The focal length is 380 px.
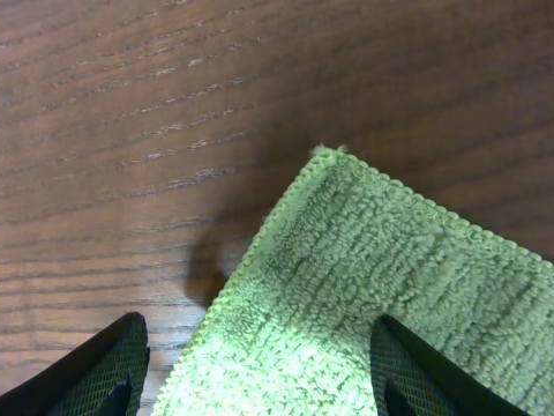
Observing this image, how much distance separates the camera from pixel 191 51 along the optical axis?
0.102 metres

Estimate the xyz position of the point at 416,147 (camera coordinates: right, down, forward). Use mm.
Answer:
(33, -15, 92)

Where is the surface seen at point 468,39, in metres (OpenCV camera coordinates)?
(0.044, -0.038, 0.087)

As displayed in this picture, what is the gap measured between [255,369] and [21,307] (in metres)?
0.086

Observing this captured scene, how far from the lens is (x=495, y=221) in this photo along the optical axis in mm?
90

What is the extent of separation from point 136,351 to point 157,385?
0.036 meters

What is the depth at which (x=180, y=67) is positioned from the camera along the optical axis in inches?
4.06

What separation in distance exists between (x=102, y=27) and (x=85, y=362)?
0.306ft

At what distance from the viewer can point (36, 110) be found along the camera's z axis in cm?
11.5

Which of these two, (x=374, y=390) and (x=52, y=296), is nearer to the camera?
(x=374, y=390)

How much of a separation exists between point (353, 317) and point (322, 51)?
0.068 metres

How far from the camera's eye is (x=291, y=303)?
0.100 meters

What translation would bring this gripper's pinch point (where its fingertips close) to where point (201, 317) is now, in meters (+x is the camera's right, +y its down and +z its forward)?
(-0.017, -0.002, 0.014)

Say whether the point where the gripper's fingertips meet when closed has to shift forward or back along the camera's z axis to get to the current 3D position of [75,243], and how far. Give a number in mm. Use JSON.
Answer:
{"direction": "forward", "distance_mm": 22}

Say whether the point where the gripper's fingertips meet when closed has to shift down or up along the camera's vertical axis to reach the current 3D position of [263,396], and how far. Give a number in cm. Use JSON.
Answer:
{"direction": "down", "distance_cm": 1.9}

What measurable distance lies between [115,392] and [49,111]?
0.288 feet

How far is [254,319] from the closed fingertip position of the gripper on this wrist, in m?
0.009

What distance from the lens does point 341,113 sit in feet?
0.312

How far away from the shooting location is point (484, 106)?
88 mm

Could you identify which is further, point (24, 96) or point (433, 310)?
point (24, 96)

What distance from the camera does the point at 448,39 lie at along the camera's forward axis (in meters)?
0.088

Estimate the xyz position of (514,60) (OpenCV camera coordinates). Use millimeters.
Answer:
(53, -33, 86)

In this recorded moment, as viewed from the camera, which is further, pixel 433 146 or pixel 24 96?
pixel 24 96

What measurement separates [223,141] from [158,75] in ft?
0.090

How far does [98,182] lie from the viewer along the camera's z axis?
0.113 meters
